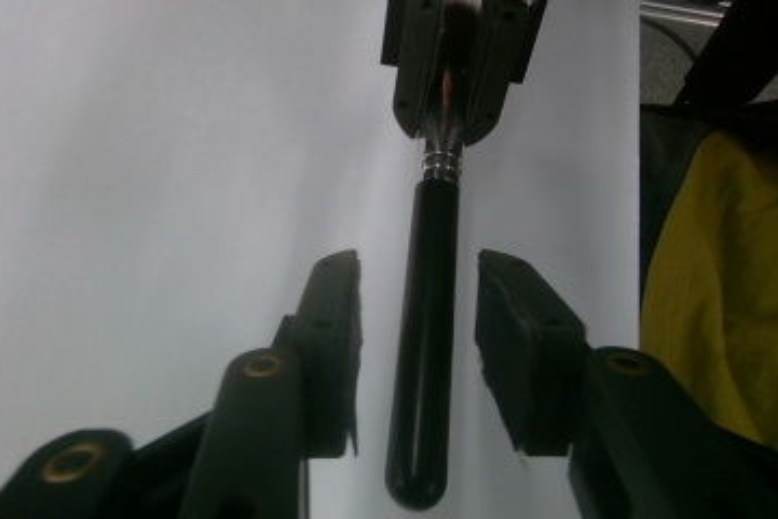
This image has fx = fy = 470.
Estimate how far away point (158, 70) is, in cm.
20.2
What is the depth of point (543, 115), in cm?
20.7
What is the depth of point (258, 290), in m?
0.17
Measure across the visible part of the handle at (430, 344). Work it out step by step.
Real span ≈ 1.1 cm
Edges: (401, 343), (453, 346)
Apparent span = √((453 - 401)² + (346 - 343)²) = 52 px
